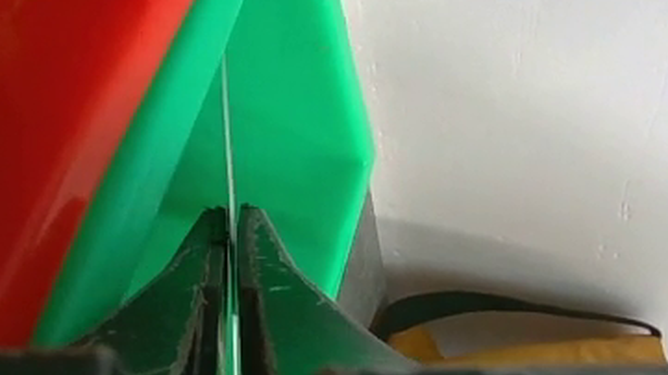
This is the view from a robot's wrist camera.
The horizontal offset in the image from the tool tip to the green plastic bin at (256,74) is 6 mm right.
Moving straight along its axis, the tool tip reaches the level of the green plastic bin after 54 mm.
